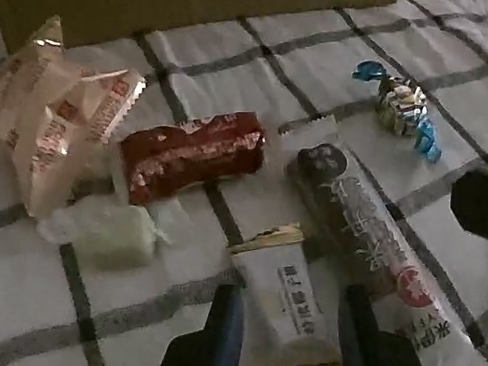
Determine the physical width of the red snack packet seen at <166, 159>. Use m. Approximately 0.02 metres.
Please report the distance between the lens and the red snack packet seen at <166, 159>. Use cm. That's 15 centimetres.
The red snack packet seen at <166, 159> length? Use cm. Maybe 5 centimetres.
